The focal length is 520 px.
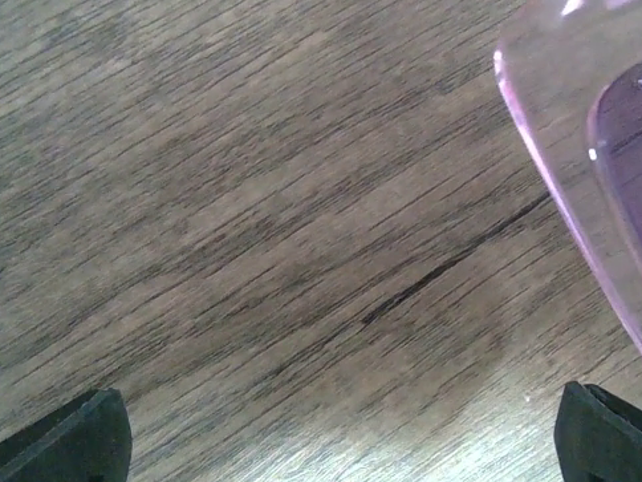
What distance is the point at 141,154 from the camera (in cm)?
10.2

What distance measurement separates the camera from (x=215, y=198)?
4.12 inches

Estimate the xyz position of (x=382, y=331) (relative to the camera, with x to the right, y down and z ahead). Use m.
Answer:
(0.013, 0.019, 0.111)

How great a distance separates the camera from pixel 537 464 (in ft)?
0.384

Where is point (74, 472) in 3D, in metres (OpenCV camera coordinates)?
(-0.037, 0.034, 0.079)

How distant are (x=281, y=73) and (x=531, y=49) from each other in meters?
0.054

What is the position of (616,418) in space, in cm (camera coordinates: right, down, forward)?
(4.4, 2.6, 7.5)

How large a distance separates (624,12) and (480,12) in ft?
0.110

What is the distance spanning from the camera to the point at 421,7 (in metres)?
0.105

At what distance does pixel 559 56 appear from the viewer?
0.109 m

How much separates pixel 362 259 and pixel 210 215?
32mm

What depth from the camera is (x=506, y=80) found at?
109mm

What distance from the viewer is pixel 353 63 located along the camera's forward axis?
0.345 ft

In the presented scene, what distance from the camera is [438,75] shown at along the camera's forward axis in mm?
107

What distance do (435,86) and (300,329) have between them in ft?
0.190

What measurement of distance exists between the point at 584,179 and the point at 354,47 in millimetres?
58

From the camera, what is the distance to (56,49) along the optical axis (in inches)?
3.90
